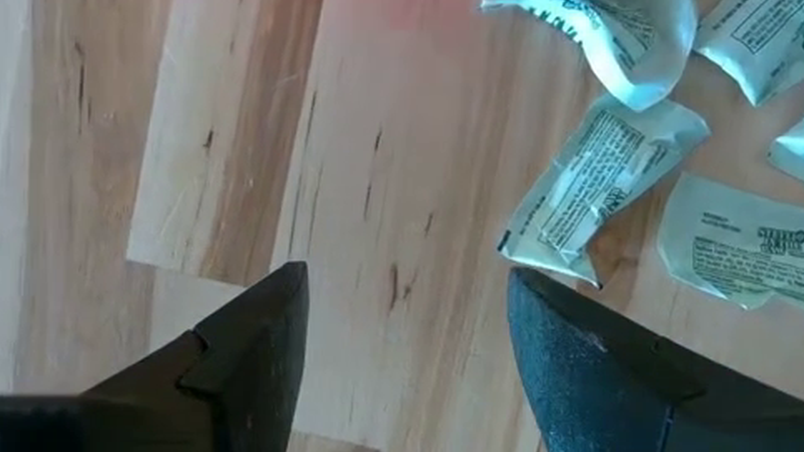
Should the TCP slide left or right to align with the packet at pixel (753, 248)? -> Right, no doubt.
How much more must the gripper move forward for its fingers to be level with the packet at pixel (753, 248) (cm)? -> 3.9 cm.
